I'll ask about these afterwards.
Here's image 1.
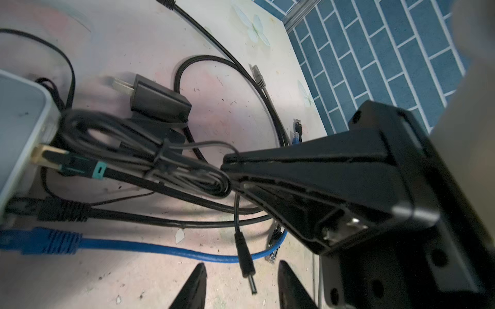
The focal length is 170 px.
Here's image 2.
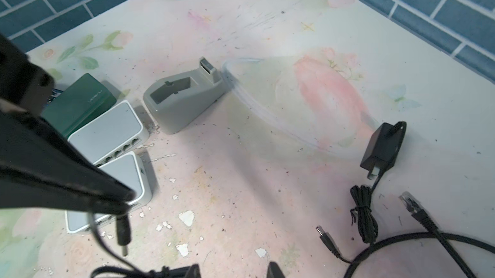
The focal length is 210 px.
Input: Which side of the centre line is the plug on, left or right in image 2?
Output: Left.
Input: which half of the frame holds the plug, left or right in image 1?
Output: Left.
